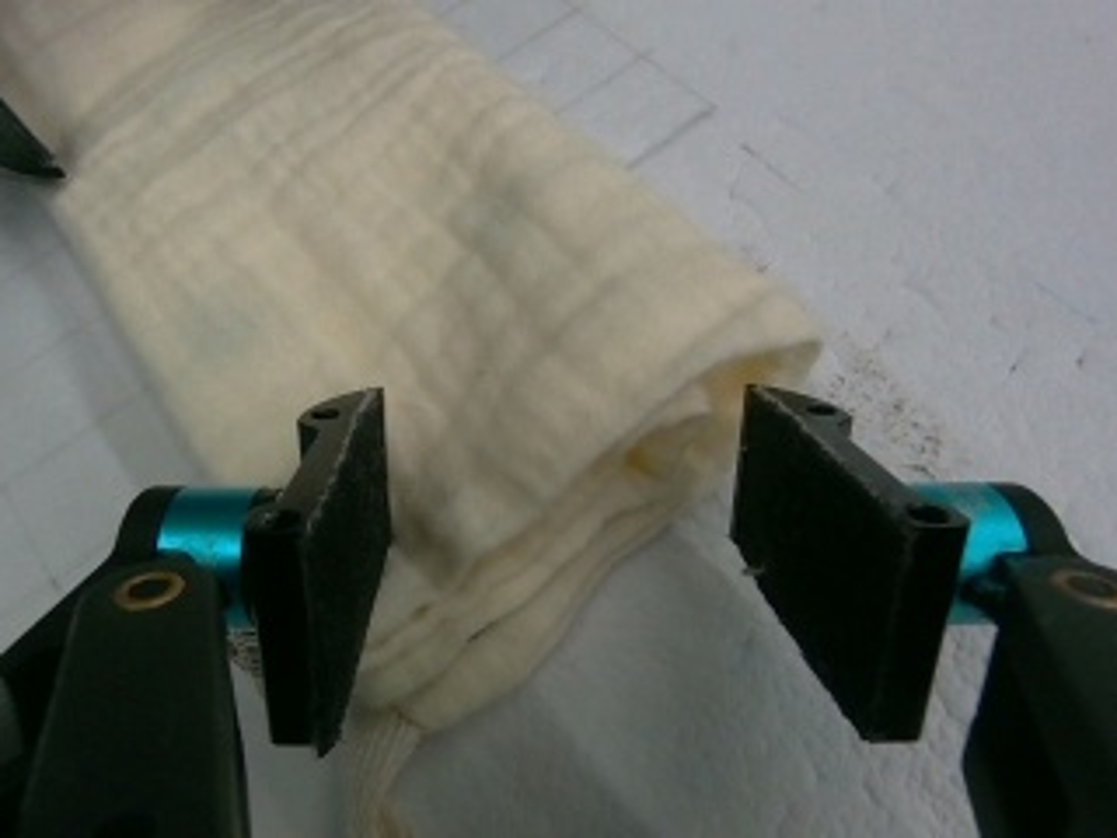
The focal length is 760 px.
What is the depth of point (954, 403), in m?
0.118
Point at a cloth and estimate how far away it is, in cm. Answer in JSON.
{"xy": [347, 225], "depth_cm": 12.4}
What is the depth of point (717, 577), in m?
0.109
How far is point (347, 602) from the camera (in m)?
0.077
